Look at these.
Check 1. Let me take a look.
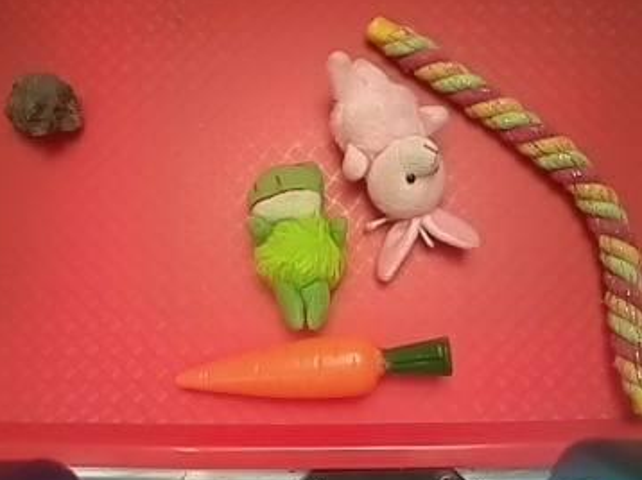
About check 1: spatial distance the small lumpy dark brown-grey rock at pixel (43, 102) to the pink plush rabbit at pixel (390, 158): 7 in.
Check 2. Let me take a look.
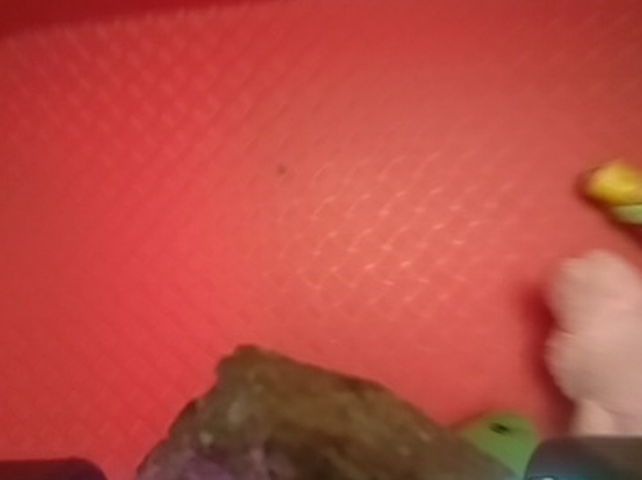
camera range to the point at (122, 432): 8 in.
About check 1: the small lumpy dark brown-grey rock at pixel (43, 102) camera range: 11 in.
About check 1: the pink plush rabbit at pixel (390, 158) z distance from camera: 11 in.
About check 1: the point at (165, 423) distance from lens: 11 in.
